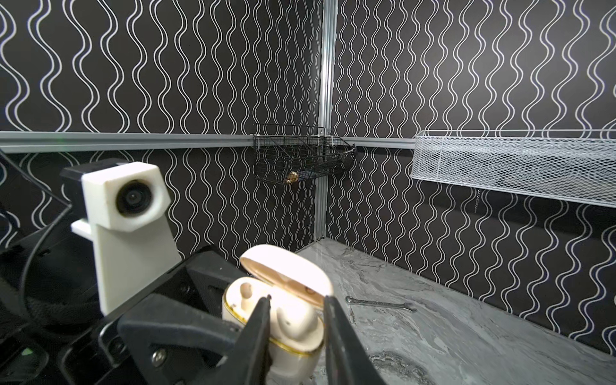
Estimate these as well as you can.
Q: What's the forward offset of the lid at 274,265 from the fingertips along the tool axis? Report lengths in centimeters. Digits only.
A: 2.0
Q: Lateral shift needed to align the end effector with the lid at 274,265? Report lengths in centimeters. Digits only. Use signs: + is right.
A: -1.0
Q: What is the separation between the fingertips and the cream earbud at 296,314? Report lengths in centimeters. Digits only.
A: 0.2
